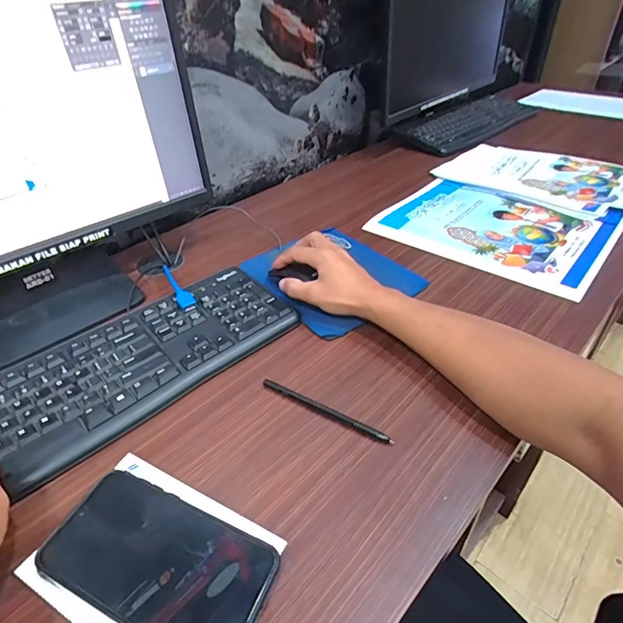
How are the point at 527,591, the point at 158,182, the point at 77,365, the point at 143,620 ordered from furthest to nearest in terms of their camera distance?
the point at 527,591, the point at 158,182, the point at 77,365, the point at 143,620

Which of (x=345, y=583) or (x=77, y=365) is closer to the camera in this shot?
(x=345, y=583)

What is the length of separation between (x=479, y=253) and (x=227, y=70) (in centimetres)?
51.5

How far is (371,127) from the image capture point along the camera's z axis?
1.02 meters

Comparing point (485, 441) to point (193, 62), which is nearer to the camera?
point (485, 441)

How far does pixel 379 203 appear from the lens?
749 mm

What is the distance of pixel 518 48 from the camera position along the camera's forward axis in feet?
5.09

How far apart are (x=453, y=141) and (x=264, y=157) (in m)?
0.44

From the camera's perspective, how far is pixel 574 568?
100.0cm

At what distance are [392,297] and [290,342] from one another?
0.416 ft

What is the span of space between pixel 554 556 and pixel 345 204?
1003 millimetres

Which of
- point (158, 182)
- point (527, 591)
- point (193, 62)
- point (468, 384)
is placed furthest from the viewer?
point (527, 591)

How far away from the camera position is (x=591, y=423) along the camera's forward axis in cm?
31.3

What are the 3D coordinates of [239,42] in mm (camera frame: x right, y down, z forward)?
(-121, -450, 695)

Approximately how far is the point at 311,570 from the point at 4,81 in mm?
526

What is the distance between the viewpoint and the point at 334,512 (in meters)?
0.32

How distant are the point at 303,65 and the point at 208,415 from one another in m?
0.71

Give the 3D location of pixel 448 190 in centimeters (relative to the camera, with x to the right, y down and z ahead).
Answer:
(25.6, -22.6, 78.0)

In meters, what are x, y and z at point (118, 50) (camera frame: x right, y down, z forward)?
(-0.216, -0.293, 0.466)

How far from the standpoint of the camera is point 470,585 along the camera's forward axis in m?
0.54

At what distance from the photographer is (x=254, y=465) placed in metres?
0.36

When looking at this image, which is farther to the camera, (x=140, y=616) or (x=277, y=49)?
(x=277, y=49)

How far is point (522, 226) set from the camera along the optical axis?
2.191ft
